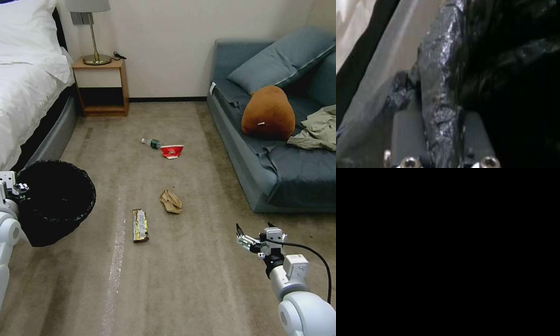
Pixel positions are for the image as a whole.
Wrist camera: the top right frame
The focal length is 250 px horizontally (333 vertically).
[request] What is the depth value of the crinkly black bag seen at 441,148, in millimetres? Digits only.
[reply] 100
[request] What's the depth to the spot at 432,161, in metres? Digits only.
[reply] 0.099
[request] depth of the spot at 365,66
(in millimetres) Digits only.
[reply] 560
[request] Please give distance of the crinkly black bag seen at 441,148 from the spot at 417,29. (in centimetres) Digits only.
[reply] 68.3
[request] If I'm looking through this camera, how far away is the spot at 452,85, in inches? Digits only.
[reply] 4.5
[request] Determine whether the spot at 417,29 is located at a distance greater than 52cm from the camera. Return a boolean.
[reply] True
